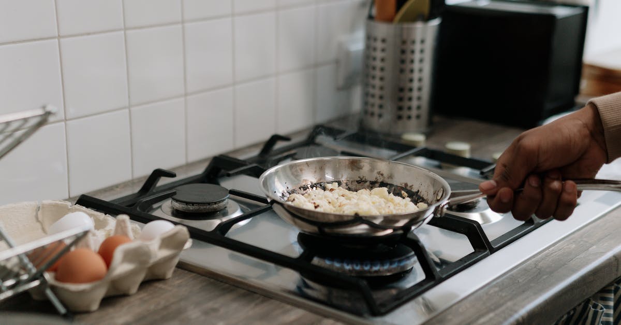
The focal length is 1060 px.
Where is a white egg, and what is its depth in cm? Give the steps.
Pixel: (71, 222)
Opposite edges: (49, 227), (91, 218)
Apparent span = sqrt((91 - 49)**2 + (227 - 218)**2) = 43 px
Real span ~ 4.1 cm
Distance = focal length * real span / apparent span = 1060 * 4.1 / 43 = 101.1 cm
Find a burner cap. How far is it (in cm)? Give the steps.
Pixel: (359, 256)
Opposite edges: (300, 244), (415, 263)
Apparent span = sqrt((415 - 300)**2 + (263 - 244)**2) = 117 px
Real span ~ 11.7 cm
Distance = focal length * real span / apparent span = 1060 * 11.7 / 117 = 106.0 cm
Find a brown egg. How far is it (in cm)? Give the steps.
Pixel: (80, 267)
Opposite edges: (56, 270), (105, 264)
Apparent span = sqrt((105 - 56)**2 + (270 - 264)**2) = 49 px
Real span ~ 4.4 cm
Distance = focal length * real span / apparent span = 1060 * 4.4 / 49 = 95.2 cm
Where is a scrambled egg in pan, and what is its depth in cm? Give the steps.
Pixel: (354, 201)
Opposite edges: (286, 198), (426, 205)
Apparent span = sqrt((426 - 286)**2 + (205 - 198)**2) = 140 px
Real span ~ 14.4 cm
Distance = focal length * real span / apparent span = 1060 * 14.4 / 140 = 109.0 cm
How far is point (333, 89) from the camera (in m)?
1.642
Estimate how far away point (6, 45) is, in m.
1.140
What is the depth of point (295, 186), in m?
1.163
